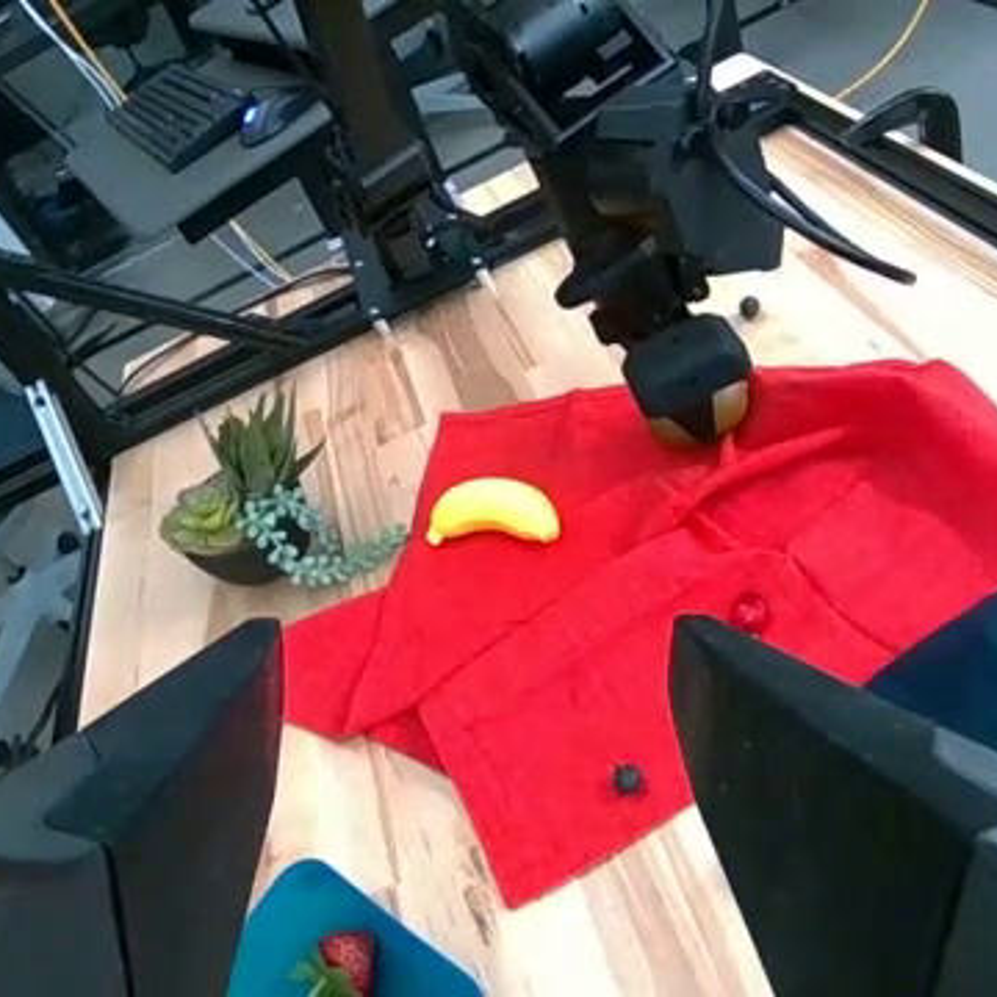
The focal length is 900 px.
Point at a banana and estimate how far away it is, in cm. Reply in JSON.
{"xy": [486, 502], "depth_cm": 59.1}
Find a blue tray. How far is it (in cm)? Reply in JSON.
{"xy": [314, 904], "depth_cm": 42.9}
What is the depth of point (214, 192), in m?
1.169
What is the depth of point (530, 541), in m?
0.583
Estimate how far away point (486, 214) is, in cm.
92.3
